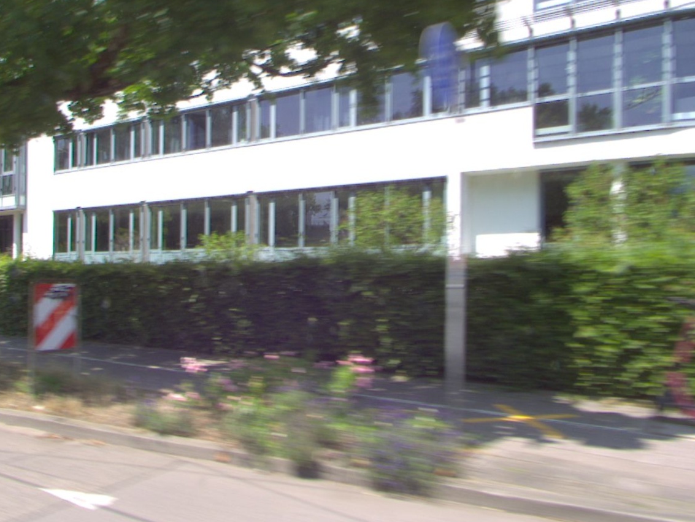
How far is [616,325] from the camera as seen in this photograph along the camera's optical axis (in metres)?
7.11

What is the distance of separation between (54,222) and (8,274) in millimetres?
12981

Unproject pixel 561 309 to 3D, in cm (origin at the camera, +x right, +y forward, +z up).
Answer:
(249, 733, -55)

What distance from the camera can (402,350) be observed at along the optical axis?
845cm

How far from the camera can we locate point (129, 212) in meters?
27.6

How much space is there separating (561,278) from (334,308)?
3177mm

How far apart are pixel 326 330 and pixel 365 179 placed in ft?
30.7

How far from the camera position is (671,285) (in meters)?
6.87

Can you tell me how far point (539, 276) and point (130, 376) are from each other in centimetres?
561

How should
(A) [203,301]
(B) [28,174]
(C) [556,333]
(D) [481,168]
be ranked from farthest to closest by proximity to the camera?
(B) [28,174] → (D) [481,168] → (A) [203,301] → (C) [556,333]

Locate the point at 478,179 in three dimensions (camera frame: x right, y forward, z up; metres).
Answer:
(3.57, 17.05, 2.16)

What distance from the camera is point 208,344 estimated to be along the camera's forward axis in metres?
10.3

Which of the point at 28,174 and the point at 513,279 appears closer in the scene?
the point at 513,279

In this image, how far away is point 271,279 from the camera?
9.60 metres

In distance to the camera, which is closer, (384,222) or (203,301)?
(203,301)

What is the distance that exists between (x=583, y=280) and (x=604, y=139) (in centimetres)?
875

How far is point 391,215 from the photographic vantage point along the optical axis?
14202 millimetres

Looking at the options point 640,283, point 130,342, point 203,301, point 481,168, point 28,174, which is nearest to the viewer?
point 640,283

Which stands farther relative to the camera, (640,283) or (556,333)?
(556,333)

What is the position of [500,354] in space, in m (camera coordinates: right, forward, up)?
(1.92, 7.84, -1.14)

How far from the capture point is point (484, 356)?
803cm

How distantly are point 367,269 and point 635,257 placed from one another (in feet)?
11.2

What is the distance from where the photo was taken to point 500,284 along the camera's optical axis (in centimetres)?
773
